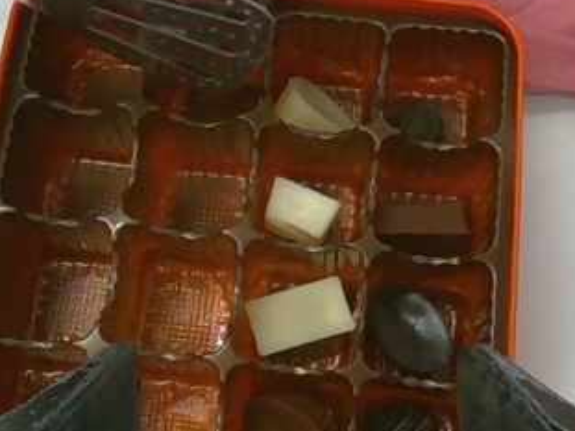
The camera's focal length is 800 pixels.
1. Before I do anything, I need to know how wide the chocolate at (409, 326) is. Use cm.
around 2.4 cm
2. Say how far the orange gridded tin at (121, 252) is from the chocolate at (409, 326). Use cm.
around 10.5 cm
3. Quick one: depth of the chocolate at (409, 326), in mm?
around 284 mm
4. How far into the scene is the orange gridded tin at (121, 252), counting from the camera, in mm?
around 280 mm
